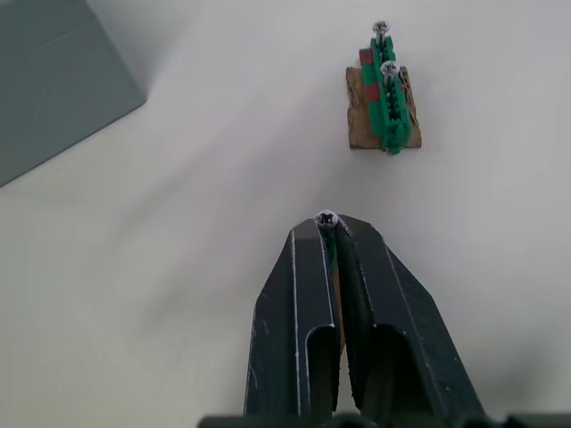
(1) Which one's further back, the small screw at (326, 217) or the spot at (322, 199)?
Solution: The spot at (322, 199)
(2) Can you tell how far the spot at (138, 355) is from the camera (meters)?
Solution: 0.111 m
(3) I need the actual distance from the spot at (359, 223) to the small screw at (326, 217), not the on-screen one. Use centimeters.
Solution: 1.4 cm
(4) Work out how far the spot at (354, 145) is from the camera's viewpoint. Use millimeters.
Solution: 136 mm
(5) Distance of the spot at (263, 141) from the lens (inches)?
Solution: 5.5 in
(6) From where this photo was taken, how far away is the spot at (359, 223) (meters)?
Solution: 0.091 m
